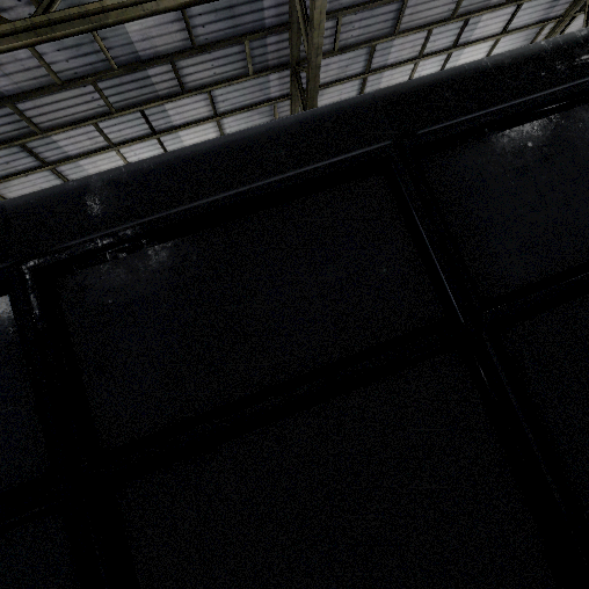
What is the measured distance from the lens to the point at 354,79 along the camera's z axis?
29.2ft

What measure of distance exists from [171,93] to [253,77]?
1716mm

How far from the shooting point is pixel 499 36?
9131 mm

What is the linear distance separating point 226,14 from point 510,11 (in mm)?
6985

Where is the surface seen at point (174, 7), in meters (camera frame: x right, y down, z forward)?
(-1.52, -3.69, 4.81)

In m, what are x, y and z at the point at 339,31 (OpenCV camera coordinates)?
(0.93, -5.34, 7.40)

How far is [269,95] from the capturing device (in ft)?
28.3

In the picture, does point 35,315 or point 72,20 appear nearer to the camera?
point 35,315

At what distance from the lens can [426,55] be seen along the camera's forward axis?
8.99 meters

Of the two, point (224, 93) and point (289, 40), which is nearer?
point (289, 40)

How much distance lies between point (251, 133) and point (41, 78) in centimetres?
661

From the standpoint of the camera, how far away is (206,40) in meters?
6.74

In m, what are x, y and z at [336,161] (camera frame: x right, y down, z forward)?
(0.24, -0.73, 1.98)

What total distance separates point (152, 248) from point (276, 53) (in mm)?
7297

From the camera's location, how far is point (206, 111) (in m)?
8.48

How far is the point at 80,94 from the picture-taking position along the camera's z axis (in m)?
7.02

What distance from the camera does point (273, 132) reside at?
6.57 feet

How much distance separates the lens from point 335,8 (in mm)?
6940

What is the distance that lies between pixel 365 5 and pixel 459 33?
3136 mm

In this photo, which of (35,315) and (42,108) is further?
(42,108)

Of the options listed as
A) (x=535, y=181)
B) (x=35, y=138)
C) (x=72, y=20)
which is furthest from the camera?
(x=35, y=138)

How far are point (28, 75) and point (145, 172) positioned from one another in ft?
21.1

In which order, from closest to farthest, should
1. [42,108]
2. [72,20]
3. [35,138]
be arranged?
[72,20] < [42,108] < [35,138]
